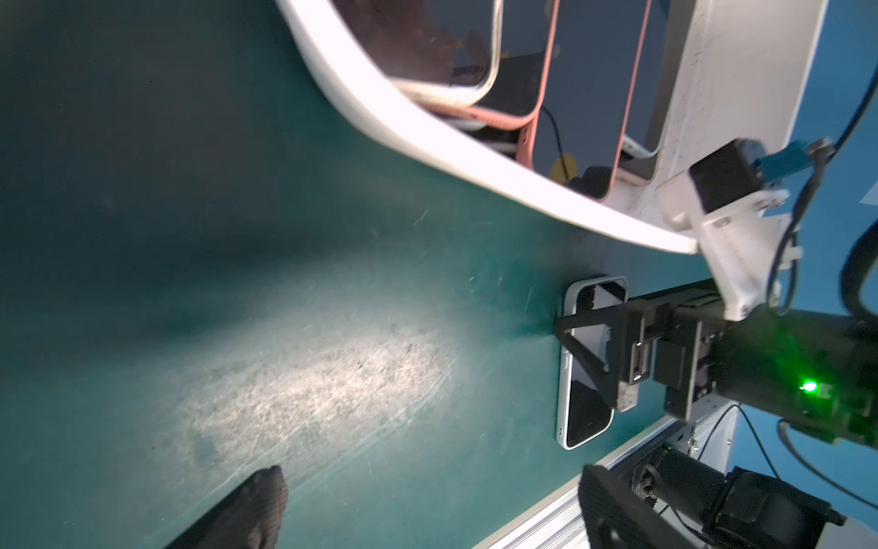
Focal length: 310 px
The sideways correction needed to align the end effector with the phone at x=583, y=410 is 141 millimeters right.
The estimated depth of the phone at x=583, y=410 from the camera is 288 millimeters.
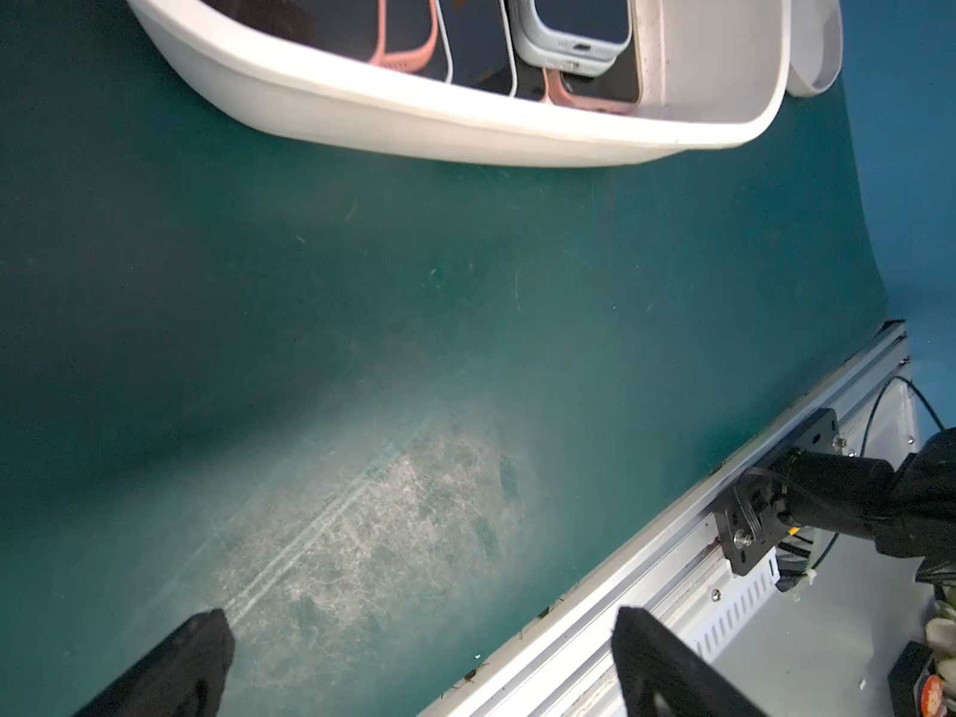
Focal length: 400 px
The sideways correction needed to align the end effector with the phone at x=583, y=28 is 90 millimeters right.
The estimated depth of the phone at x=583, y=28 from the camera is 224 millimeters.
